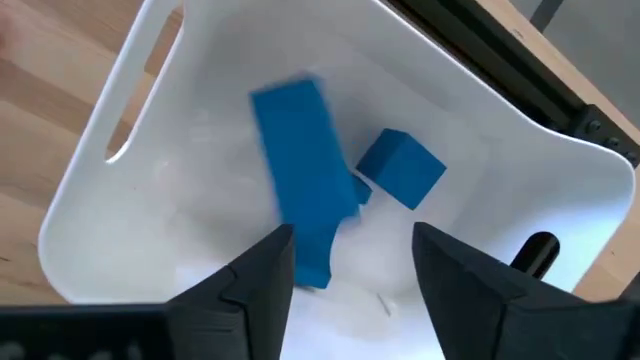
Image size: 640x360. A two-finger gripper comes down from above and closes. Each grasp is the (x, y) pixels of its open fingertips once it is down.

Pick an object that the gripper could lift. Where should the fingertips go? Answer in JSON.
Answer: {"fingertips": [[259, 205], [354, 143]]}

